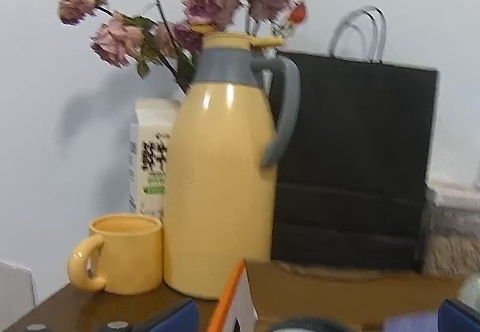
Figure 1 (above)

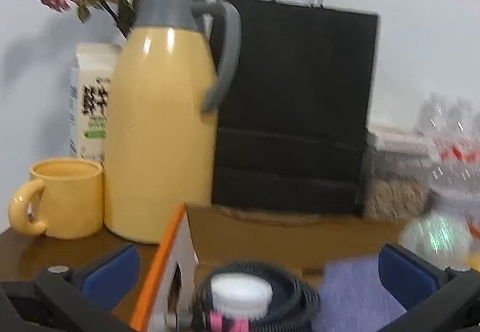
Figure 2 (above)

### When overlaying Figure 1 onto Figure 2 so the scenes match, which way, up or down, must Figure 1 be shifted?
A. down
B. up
B

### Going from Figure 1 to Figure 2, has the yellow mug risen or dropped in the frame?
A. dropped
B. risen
B

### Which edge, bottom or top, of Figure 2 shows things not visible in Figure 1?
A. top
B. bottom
B

